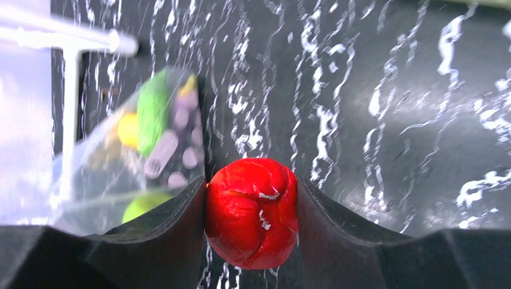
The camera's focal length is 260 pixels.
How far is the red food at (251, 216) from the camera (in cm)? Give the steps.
Physical size: about 5.6 cm
Edge pixels: (251, 158), (251, 268)
Size in the image = 268 - 158 = 110 px
Depth = focal length * physical size / size in the image = 260 * 5.6 / 110 = 13.2 cm
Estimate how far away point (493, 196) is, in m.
0.242
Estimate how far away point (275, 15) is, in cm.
33.8
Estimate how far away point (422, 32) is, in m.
0.260
